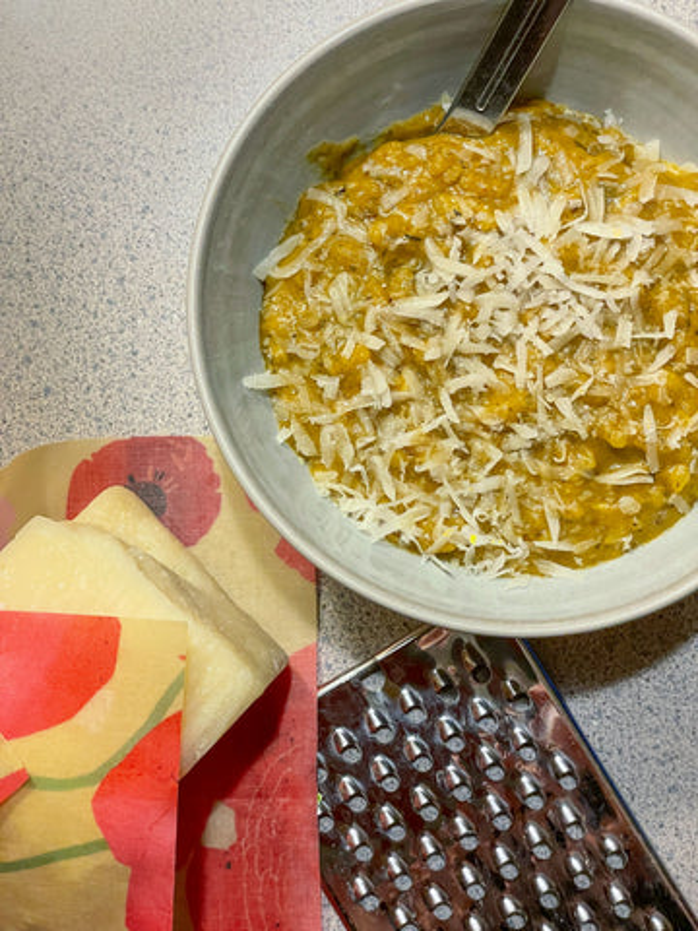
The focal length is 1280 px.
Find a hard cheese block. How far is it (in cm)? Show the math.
Pixel: (187, 569)
Endpoints: (101, 493), (280, 666)
Size in pixels = sqrt((280 - 101)**2 + (666 - 493)**2) = 249 px
Actual size ~ 7.0 cm
Distance from the camera = focal length * actual size / size in pixels = 1280 * 7.0 / 249 = 36.0 cm
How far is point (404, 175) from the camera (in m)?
0.33
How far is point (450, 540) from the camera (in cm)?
32.7
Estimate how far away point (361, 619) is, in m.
0.36
